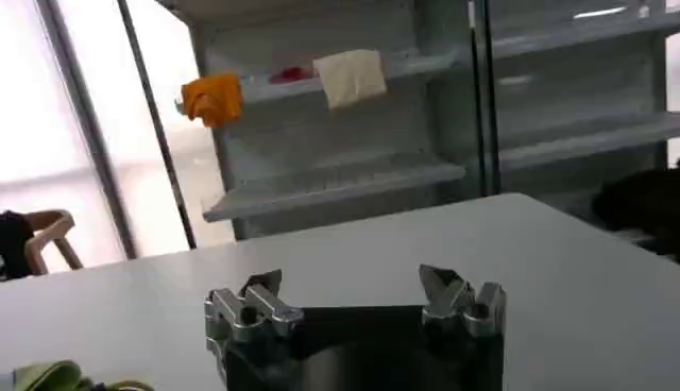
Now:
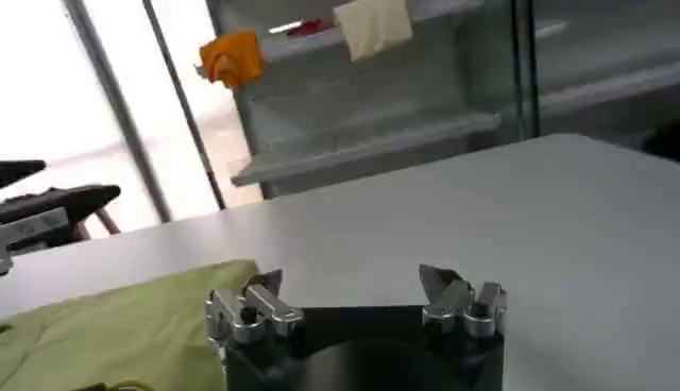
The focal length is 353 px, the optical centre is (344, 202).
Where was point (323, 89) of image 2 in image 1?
[300, 132]
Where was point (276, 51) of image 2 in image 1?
[257, 94]
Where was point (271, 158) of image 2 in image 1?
[245, 195]
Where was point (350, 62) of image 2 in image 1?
[327, 109]
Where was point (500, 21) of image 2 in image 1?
[465, 84]
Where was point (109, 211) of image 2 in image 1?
[72, 243]
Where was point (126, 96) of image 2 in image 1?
[102, 125]
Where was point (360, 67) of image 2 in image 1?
[336, 115]
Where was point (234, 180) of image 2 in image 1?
[206, 215]
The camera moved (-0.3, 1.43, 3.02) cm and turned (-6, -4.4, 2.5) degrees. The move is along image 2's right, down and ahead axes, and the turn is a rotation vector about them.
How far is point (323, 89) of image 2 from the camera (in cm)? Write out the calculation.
In image 1: (300, 132)
Lens distortion: small
Corrected for the turn = (300, 132) rotated by (6, 4.4, -2.5) degrees = (323, 95)
Shift in y = 95 - 89 = 6 px, too small to triangulate
Depth by eye: about 145.1 cm
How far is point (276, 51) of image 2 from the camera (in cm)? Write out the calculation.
In image 1: (257, 94)
Lens distortion: small
Corrected for the turn = (257, 94) rotated by (6, 4.4, -2.5) degrees = (277, 58)
Shift in y = 58 - 51 = 7 px, too small to triangulate
Depth by eye: about 108.7 cm
